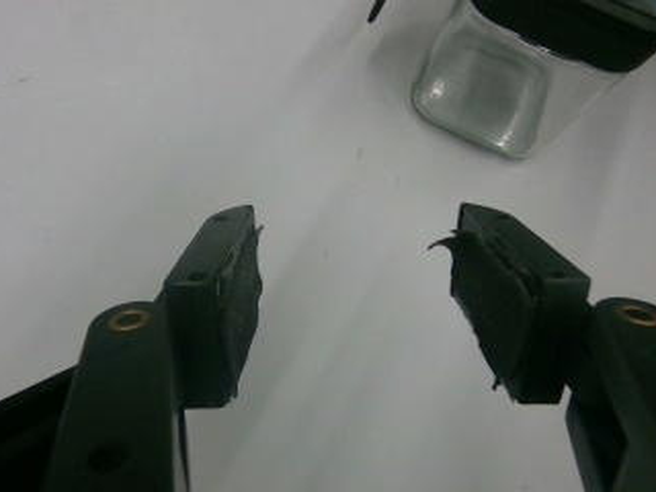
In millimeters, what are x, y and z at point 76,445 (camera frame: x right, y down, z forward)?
(-29, 23, 50)

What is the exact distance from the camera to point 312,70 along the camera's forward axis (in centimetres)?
22.5

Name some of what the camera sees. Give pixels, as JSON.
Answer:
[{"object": "jar", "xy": [529, 70]}]

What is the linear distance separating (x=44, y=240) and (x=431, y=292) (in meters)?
0.161

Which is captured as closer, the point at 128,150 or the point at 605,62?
the point at 605,62

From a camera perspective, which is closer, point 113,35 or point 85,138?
point 85,138

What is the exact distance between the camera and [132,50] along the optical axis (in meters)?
0.212

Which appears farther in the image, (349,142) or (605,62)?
(349,142)

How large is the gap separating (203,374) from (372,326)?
0.374ft

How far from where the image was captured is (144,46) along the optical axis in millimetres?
214

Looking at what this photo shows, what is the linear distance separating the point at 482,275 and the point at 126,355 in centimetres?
7.0

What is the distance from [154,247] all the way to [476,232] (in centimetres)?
13.3

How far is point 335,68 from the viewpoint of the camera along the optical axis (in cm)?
22.8

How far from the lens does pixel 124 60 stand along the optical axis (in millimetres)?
210

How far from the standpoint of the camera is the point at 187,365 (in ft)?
0.256

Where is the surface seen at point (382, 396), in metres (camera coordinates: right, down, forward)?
(0.021, 0.059, 0.176)

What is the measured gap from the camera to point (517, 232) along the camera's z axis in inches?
3.60

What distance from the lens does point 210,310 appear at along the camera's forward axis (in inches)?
2.98
